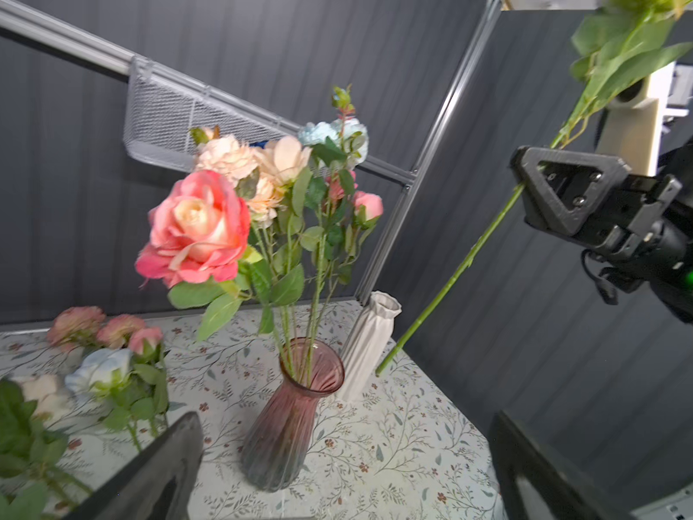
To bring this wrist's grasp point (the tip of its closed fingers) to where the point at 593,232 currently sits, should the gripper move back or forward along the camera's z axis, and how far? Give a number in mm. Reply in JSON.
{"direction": "forward", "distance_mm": 146}

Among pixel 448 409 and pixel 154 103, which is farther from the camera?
pixel 448 409

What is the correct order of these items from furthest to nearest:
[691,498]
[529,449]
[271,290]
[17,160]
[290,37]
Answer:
1. [290,37]
2. [17,160]
3. [691,498]
4. [271,290]
5. [529,449]

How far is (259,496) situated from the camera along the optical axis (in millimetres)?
444

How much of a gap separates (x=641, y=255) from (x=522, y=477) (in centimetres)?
30.7

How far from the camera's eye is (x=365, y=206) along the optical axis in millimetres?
477

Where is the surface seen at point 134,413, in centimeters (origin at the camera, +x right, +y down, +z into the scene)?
(-32.3, 21.8, 44.1)

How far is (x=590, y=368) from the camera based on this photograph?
64.9 cm

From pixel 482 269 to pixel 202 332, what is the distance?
0.765 meters

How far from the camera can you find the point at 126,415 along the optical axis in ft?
1.326

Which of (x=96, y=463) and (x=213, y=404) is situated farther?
(x=213, y=404)

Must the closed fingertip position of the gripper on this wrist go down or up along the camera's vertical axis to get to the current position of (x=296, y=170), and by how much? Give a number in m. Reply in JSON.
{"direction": "up", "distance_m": 0.154}

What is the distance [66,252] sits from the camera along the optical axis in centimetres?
52.7

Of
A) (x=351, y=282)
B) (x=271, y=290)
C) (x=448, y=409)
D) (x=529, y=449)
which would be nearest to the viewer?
(x=529, y=449)

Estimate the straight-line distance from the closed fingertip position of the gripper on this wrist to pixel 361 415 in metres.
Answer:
0.620

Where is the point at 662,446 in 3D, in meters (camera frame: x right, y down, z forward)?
(0.616, 0.340, 0.569)

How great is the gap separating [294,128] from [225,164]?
377 mm

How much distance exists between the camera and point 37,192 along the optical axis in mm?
465

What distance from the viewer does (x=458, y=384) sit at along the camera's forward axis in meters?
0.866

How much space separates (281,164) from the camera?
35.8cm

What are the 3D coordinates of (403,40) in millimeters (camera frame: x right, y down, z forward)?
(140, -501, 714)

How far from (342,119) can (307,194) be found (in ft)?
0.469

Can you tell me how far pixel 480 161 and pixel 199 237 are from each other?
0.840 m

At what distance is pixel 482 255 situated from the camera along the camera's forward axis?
0.823 metres

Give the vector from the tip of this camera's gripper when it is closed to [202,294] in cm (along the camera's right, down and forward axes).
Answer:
(-12.1, -2.4, 15.3)

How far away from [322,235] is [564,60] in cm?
74.1

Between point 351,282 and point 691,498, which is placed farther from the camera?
point 351,282
